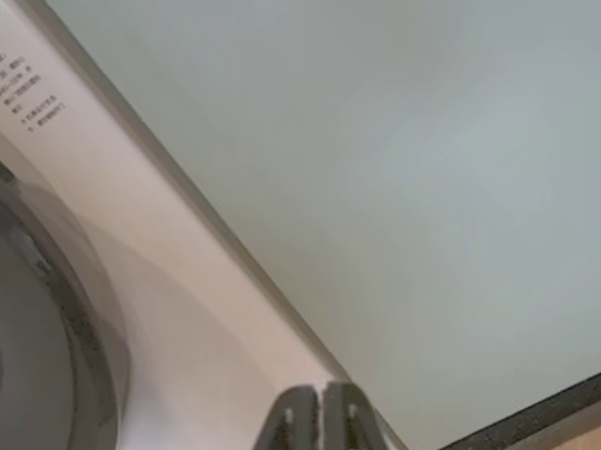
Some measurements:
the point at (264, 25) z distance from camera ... 42 cm
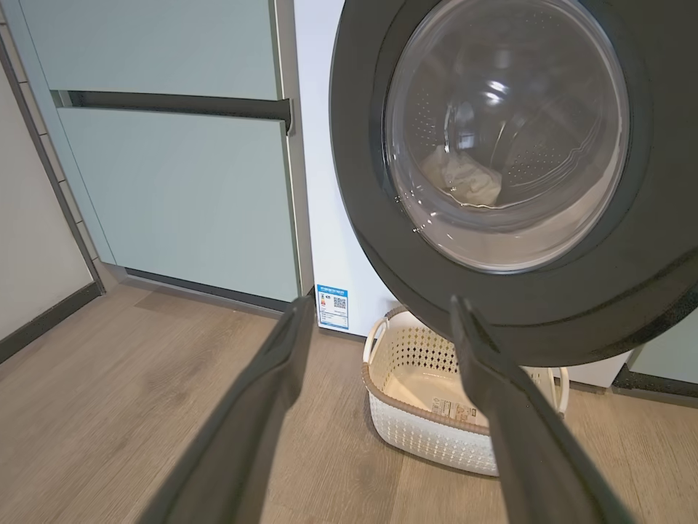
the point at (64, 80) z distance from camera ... 67 cm
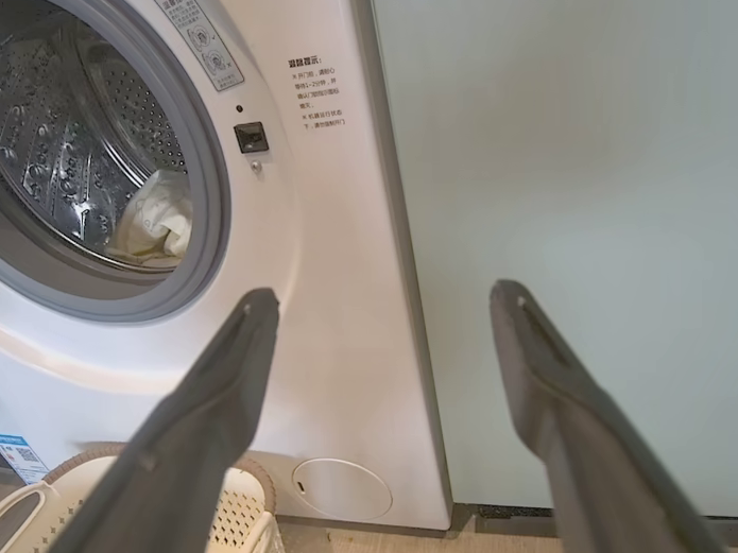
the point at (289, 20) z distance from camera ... 31 cm
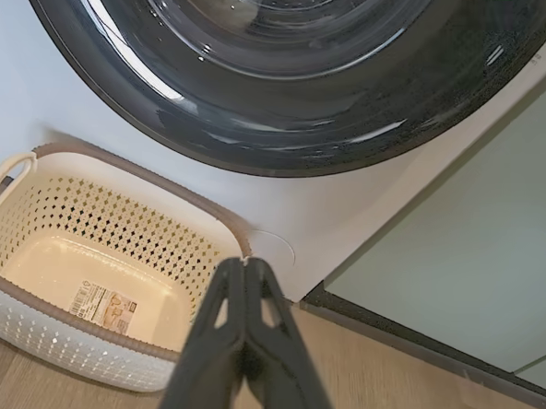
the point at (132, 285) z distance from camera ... 63 cm
